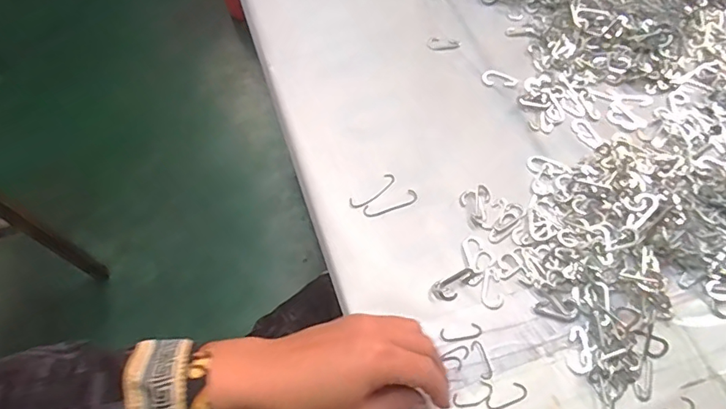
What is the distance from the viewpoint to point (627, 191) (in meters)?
0.45

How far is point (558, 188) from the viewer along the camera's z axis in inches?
18.18

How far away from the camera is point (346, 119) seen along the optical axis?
0.52 m

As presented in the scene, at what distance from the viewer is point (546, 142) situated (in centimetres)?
48.7

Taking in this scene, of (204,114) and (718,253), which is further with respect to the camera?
(204,114)

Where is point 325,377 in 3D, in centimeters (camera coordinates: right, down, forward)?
(-2.3, 10.5, 29.3)

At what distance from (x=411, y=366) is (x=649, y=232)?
256mm

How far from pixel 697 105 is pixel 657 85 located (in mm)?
44

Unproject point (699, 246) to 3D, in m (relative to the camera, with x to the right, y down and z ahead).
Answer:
(0.292, 0.036, 0.417)

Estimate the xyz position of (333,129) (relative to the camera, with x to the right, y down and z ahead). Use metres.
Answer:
(-0.031, -0.079, 0.509)

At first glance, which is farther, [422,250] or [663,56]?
[663,56]

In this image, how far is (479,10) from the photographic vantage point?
23.22 inches

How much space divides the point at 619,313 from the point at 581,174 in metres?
0.14

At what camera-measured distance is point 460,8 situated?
595 millimetres

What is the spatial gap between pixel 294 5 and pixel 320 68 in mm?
105

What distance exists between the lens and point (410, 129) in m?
0.51

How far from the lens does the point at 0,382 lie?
0.28 m

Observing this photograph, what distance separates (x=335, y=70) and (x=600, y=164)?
0.981 feet

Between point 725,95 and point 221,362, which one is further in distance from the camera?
point 725,95

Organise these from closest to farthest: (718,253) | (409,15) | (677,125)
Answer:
(718,253) < (677,125) < (409,15)

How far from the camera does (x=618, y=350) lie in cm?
37.9

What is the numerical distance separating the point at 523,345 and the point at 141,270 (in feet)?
3.98

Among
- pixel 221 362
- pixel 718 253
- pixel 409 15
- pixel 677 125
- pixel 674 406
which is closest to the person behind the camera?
pixel 221 362
